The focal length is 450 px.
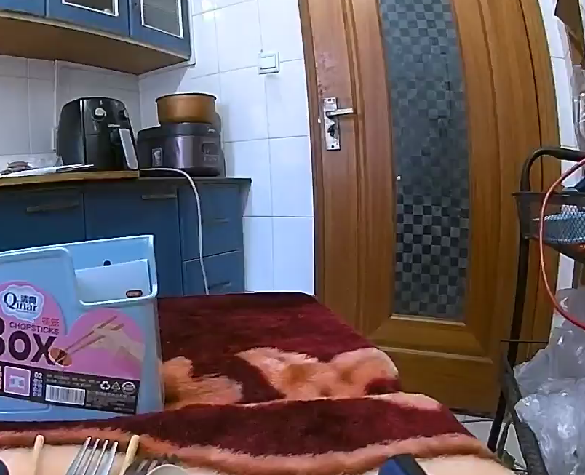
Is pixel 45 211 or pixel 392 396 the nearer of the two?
pixel 392 396

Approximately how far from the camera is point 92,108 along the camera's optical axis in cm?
126.5

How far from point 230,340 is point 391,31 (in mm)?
1331

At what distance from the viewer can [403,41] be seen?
4.512 feet

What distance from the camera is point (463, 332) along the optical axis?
55.09 inches

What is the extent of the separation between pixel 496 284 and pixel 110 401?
53.58 inches

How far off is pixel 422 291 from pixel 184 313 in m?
1.111

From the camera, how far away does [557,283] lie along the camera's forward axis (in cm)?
127.4

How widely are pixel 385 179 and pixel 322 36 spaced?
20.81 inches

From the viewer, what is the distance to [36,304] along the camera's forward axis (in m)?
0.235

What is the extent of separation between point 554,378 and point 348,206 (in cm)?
113.6

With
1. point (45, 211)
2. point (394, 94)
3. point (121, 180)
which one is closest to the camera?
point (45, 211)

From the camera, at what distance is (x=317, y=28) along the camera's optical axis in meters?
1.439

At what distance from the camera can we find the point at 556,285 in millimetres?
1279

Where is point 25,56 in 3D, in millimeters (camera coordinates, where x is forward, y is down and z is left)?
(1302, -705, 889)

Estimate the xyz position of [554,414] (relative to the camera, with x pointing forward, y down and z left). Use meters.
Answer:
(0.314, 0.131, -0.234)

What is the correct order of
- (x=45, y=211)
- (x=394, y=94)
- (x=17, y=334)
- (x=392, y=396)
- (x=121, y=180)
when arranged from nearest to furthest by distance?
1. (x=17, y=334)
2. (x=392, y=396)
3. (x=45, y=211)
4. (x=121, y=180)
5. (x=394, y=94)

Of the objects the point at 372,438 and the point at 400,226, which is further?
the point at 400,226

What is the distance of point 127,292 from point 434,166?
4.186 feet

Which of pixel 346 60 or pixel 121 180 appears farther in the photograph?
pixel 346 60

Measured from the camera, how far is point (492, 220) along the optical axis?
135.1 cm

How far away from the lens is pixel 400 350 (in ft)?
4.792

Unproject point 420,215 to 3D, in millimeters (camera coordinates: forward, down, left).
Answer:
(1427, -83, -422)
